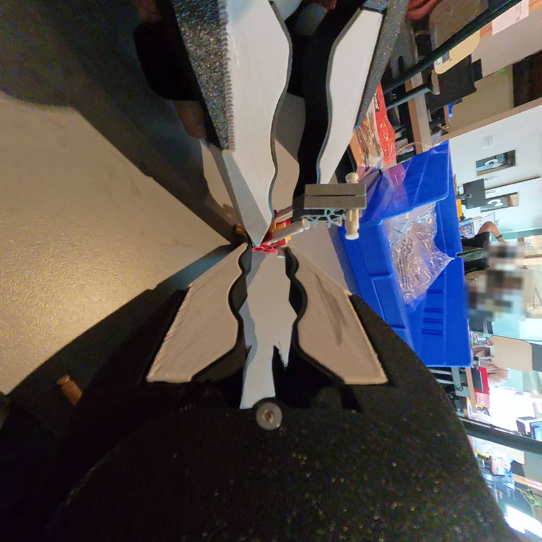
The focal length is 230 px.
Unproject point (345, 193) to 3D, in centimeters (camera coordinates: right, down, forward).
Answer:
(3.5, -3.6, 10.6)

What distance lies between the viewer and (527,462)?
8.361ft

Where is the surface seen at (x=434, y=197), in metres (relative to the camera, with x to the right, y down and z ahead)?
(0.140, -0.063, 0.195)

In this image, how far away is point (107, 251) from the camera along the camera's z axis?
0.312 feet

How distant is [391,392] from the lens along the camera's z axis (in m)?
0.060

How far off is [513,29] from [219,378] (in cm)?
663.8

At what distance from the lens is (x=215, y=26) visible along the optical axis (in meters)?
0.064

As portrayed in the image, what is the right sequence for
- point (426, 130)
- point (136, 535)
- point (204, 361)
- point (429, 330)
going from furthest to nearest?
point (426, 130) → point (429, 330) → point (204, 361) → point (136, 535)

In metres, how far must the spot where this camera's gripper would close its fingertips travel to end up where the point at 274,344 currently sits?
0.071

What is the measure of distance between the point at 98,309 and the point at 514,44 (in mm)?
6872

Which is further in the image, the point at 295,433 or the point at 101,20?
the point at 101,20

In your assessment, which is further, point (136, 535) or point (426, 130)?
point (426, 130)

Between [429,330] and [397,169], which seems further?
[397,169]

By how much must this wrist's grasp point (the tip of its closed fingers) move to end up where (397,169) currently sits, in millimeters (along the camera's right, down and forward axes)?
(209, -152, 222)

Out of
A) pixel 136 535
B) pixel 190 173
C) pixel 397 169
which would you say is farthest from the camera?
pixel 397 169

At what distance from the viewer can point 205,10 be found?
61 millimetres

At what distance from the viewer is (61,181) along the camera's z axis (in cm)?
8.6

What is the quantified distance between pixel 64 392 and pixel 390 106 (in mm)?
1598

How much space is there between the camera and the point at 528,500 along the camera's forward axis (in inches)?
132.52

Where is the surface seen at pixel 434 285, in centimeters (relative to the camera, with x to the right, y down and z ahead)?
(27.9, 2.5, 38.7)

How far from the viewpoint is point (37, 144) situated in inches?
3.22

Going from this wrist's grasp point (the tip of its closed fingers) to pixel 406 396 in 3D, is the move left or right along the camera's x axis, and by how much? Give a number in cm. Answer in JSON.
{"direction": "right", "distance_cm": 3.5}

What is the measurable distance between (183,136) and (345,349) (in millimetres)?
134

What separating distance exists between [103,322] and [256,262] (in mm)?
94

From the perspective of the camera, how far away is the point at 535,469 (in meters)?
2.493

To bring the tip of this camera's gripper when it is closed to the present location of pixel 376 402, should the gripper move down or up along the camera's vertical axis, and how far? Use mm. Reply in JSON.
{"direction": "down", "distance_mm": 48}

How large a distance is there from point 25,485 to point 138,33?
0.153 m
